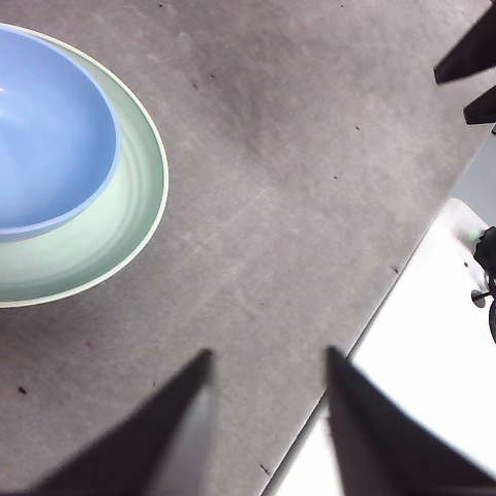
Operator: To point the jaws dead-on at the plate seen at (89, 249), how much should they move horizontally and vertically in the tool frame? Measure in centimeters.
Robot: left: 11.7 centimeters, then down: 3.5 centimeters
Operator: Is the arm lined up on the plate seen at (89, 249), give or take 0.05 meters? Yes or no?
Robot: no
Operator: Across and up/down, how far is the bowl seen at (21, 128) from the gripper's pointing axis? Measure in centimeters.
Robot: left: 16.6 centimeters, then up: 3.6 centimeters
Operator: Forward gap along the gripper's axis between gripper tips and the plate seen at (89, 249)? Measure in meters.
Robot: approximately 0.176 meters
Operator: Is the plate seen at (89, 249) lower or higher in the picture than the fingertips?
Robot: higher
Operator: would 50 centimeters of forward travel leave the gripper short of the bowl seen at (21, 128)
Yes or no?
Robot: no
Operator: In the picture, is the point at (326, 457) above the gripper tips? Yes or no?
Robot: no
